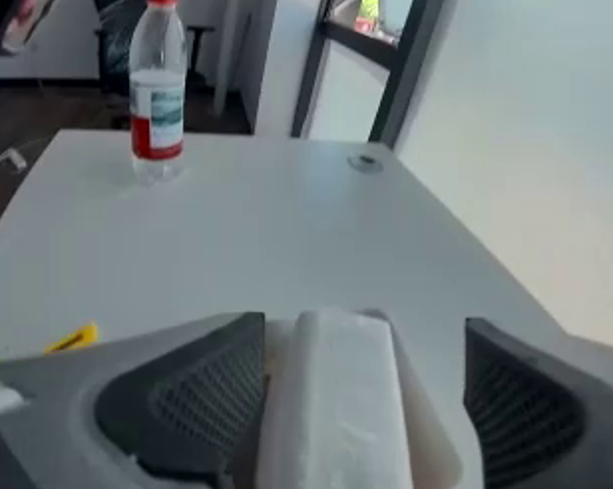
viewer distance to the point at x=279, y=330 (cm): 26.3
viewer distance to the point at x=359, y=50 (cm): 115.3
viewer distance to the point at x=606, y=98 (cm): 37.4
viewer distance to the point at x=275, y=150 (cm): 47.2
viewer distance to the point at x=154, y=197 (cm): 34.1
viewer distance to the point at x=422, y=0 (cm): 66.3
